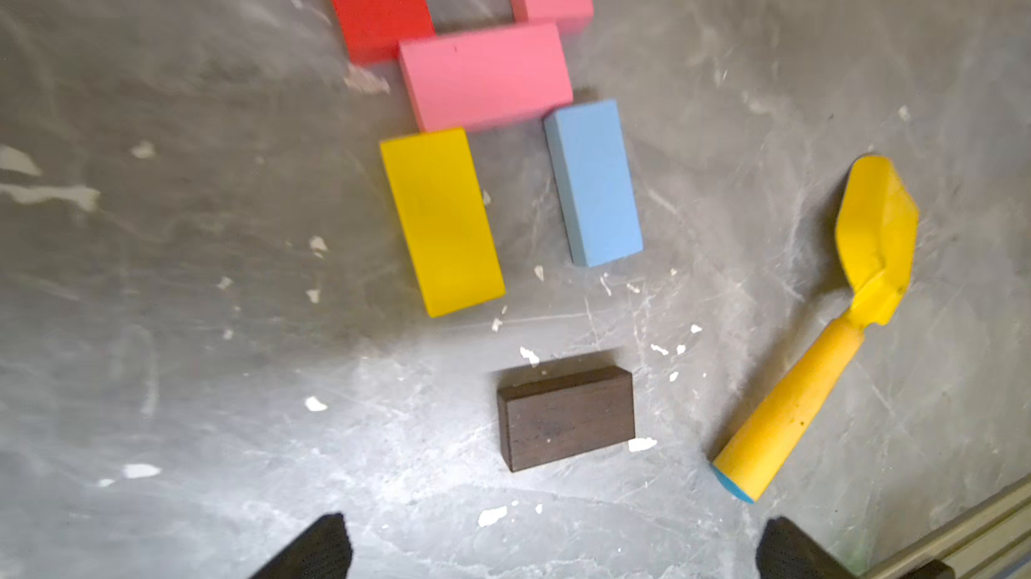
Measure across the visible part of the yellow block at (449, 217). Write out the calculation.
Physical size ≈ 3.0 cm
Edges: (404, 231), (484, 208)
Size in the image = √((484 − 404)² + (231 − 208)²) = 83 px
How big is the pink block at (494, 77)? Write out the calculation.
Physical size ≈ 6.2 cm
Edges: (407, 91), (566, 67)
Size in the image = √((566 − 407)² + (91 − 67)²) = 161 px
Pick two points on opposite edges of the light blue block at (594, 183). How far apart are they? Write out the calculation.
Physical size ≈ 3.1 cm
Edges: (558, 191), (630, 176)
Size in the image = √((630 − 558)² + (191 − 176)²) = 74 px
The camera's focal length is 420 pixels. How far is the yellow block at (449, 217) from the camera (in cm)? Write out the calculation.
Depth = focal length × physical size ÷ size in the image = 420 × 3.0 ÷ 83 = 15.2 cm
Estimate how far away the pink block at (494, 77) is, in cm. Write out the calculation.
Depth = focal length × physical size ÷ size in the image = 420 × 6.2 ÷ 161 = 16.2 cm
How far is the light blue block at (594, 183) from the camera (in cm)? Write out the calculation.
Depth = focal length × physical size ÷ size in the image = 420 × 3.1 ÷ 74 = 17.6 cm
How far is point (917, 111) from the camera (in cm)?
26.8
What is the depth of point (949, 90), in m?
0.278
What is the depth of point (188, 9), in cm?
13.5
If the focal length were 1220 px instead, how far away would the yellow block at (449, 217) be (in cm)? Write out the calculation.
Depth = focal length × physical size ÷ size in the image = 1220 × 3.0 ÷ 83 = 44.1 cm
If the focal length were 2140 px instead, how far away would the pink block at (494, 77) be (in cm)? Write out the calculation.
Depth = focal length × physical size ÷ size in the image = 2140 × 6.2 ÷ 161 = 82.4 cm
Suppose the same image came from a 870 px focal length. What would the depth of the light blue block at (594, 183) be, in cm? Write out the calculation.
Depth = focal length × physical size ÷ size in the image = 870 × 3.1 ÷ 74 = 36.4 cm
